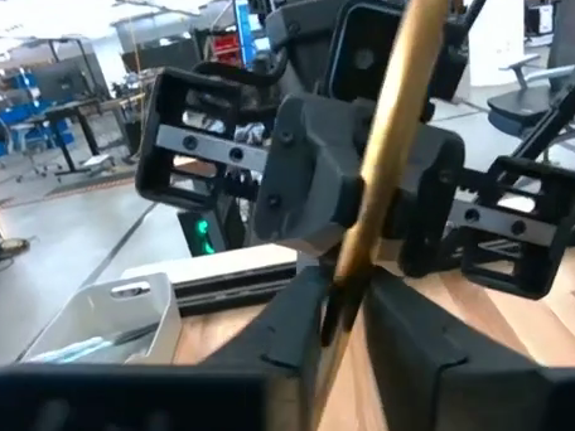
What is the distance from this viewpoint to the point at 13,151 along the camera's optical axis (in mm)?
5087

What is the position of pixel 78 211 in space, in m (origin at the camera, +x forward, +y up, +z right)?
(4.469, 0.048, -2.225)

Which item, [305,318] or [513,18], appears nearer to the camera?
[305,318]

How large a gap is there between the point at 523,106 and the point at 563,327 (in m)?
2.328

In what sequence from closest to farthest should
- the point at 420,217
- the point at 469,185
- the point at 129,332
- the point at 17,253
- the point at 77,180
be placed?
the point at 420,217, the point at 469,185, the point at 129,332, the point at 17,253, the point at 77,180

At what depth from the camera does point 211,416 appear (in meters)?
0.035

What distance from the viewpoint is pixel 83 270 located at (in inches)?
120.81

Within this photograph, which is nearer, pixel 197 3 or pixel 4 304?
pixel 4 304

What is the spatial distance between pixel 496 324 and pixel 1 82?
5.579m

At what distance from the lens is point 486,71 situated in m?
4.085

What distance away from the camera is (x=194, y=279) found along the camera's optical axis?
0.676 metres

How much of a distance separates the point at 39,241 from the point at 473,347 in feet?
14.647

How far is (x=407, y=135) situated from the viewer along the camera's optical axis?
0.084m

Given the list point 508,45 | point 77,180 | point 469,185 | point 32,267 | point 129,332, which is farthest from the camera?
point 77,180

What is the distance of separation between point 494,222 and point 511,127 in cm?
255.0

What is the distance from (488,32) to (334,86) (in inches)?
181.69

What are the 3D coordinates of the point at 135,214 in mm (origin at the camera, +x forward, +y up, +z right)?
(3947, 7, -1435)

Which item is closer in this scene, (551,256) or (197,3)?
(551,256)

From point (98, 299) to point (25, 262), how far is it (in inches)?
135.70

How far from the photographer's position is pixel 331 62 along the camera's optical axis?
0.187 meters

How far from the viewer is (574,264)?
1.678 feet

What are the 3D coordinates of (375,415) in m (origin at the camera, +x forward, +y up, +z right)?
(0.382, -0.189, 0.083)

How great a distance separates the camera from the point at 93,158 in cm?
534.7
